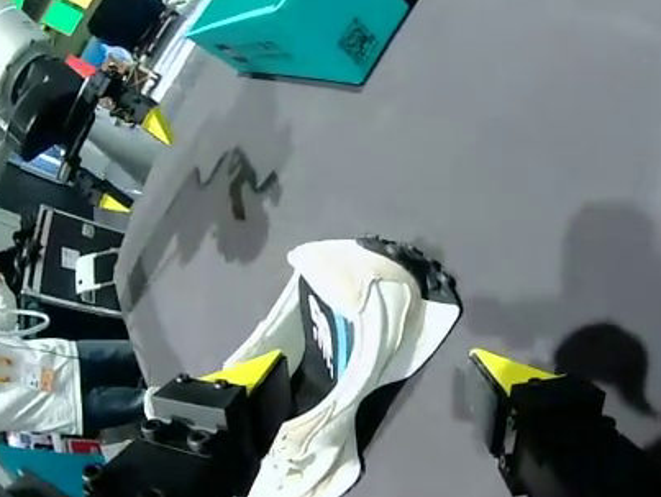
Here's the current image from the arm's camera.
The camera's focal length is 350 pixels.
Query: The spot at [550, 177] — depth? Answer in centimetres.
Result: 21.2 cm
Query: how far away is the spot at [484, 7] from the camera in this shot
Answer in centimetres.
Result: 27.6 cm
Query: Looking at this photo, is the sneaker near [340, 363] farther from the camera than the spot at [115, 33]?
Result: no
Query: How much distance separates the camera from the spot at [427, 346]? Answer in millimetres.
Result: 240 mm
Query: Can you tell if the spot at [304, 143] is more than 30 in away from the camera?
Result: no
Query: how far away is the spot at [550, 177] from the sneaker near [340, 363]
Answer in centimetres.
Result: 19.6 cm
